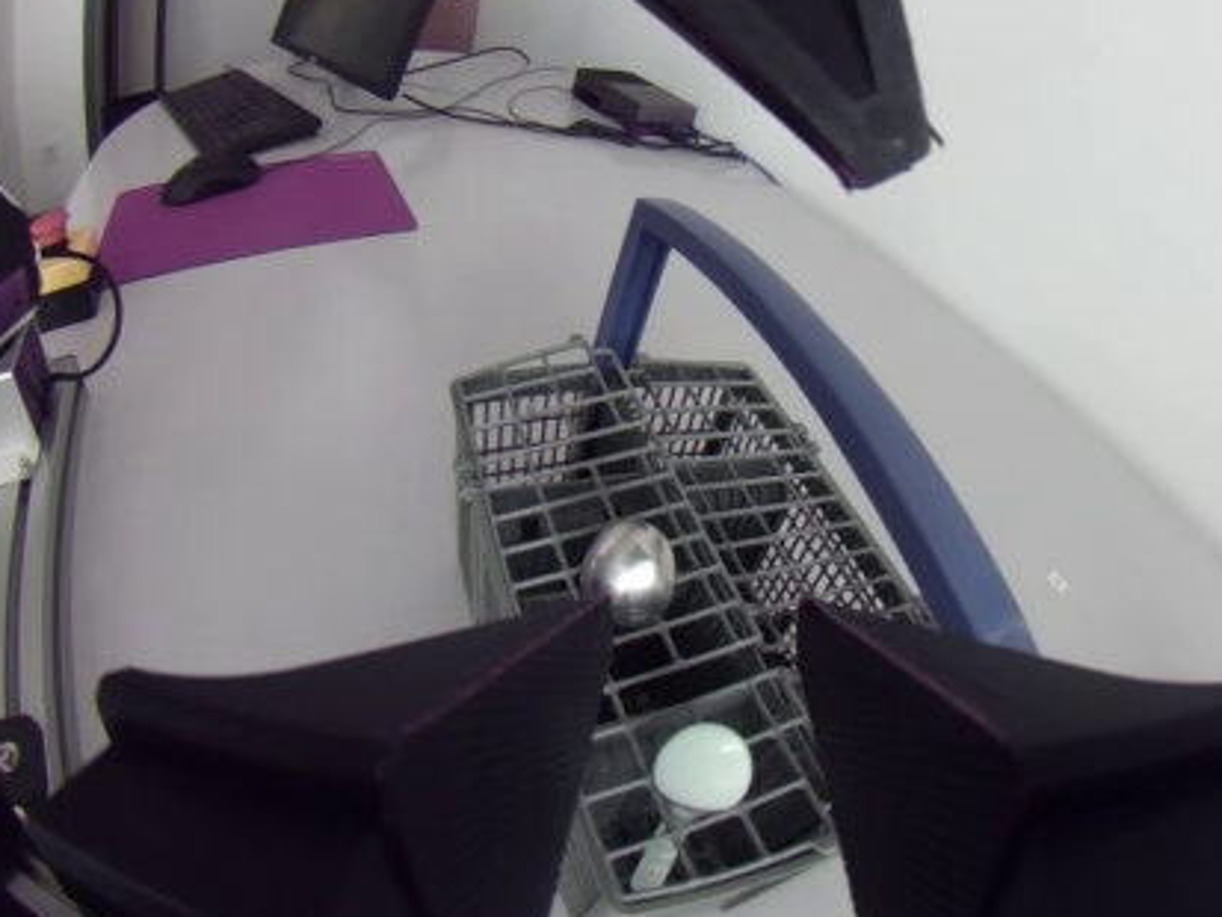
The breadth of the shiny round-bowled metal spoon is about 2.8 cm.
Along the camera's viewing axis, the shiny round-bowled metal spoon is 19.8 cm out.
